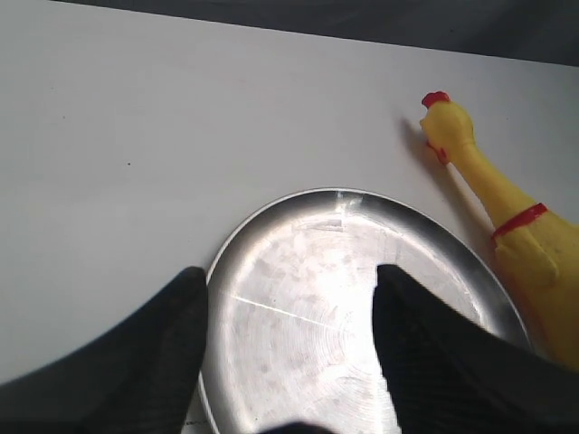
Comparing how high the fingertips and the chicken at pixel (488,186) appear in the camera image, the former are lower.
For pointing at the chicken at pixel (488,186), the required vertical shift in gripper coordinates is down.
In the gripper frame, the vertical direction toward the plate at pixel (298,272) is down.
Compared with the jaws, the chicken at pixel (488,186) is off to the right.
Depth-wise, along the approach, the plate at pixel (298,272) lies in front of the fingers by 0.208 meters.
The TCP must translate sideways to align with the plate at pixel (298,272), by 0.007 meters right.
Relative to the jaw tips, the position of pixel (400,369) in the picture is lower.
